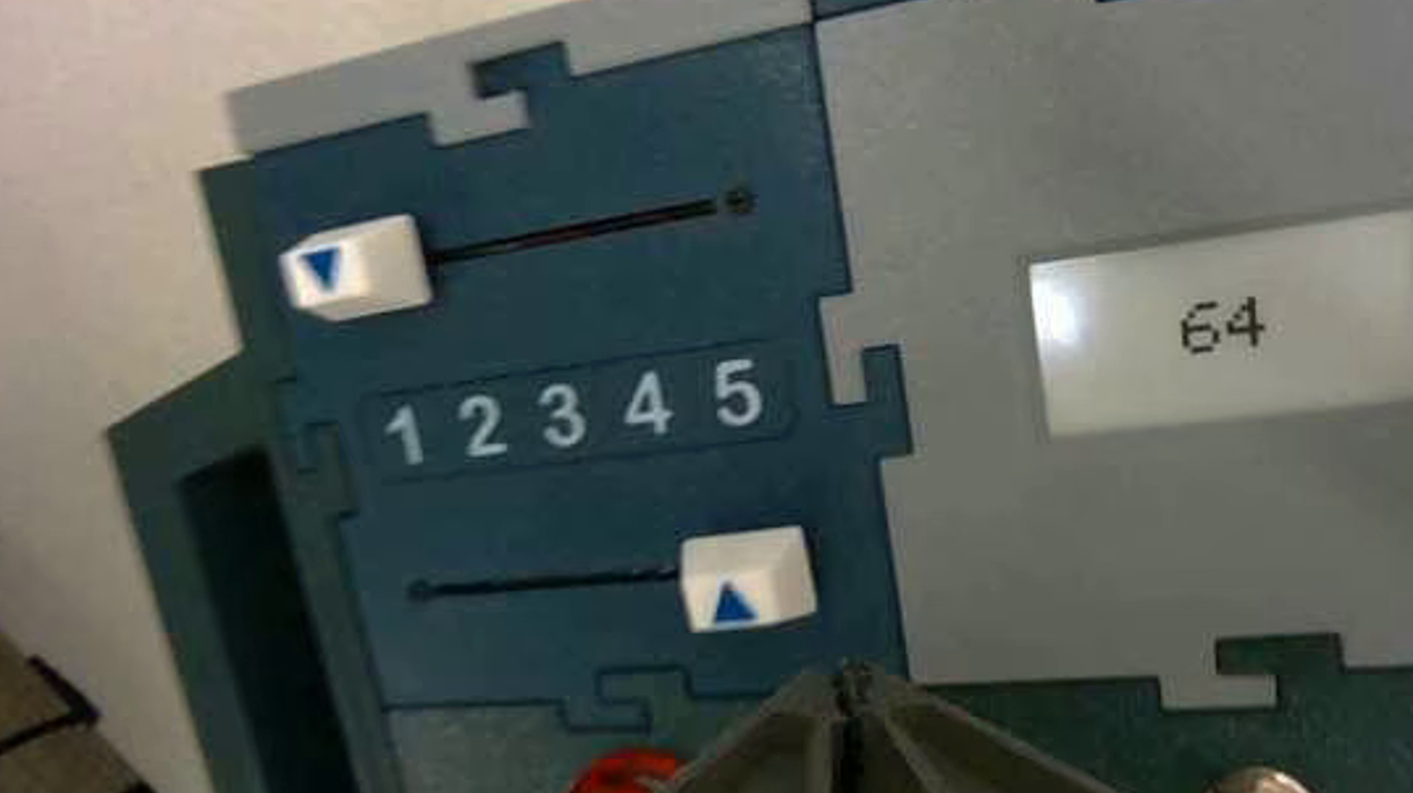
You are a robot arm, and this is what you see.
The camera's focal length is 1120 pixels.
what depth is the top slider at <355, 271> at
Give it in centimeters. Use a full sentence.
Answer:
The top slider at <355, 271> lies at roughly 16.6 centimeters from the camera.
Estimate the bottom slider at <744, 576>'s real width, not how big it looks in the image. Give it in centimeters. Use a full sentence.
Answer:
The real width of the bottom slider at <744, 576> is roughly 1.9 centimeters.
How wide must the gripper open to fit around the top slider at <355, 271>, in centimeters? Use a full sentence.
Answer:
The top slider at <355, 271> is roughly 1.4 centimeters across.
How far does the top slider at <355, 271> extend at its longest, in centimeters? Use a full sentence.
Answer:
Tip to tip, the top slider at <355, 271> measures about 2.0 centimeters.
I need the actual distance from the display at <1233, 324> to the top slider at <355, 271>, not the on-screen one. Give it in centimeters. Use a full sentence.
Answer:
In the real scene, the display at <1233, 324> and the top slider at <355, 271> are separated by 12.6 centimeters, point to point.
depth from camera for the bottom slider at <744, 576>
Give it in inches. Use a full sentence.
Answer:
The bottom slider at <744, 576> sits 6.4 inches from the camera.
